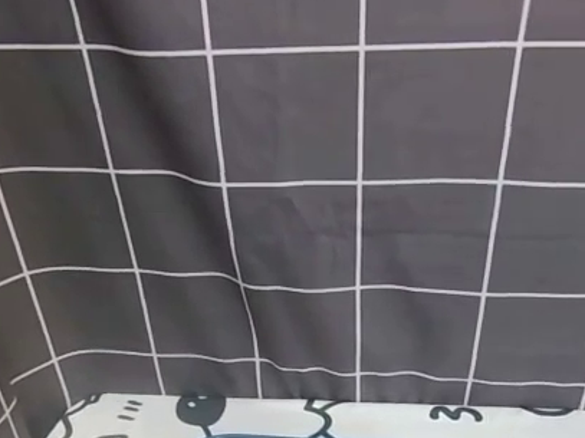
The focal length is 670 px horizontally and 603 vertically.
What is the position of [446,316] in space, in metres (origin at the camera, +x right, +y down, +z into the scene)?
(0.159, 0.112, 0.687)

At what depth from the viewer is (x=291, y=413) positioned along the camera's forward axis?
752 mm

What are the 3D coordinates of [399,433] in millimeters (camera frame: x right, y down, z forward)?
(117, 259, 705)

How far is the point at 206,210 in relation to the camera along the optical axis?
0.68 m

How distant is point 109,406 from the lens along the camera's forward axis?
788mm

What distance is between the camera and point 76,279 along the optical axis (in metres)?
0.74

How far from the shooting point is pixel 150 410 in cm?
77.2

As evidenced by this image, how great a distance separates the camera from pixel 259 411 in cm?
75.9

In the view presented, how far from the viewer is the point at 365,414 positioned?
29.17 inches

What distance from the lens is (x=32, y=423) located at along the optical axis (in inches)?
28.41

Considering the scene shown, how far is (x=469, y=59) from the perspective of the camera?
58.8 cm

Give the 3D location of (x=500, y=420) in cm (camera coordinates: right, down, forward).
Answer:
(22.8, 24.4, 70.9)
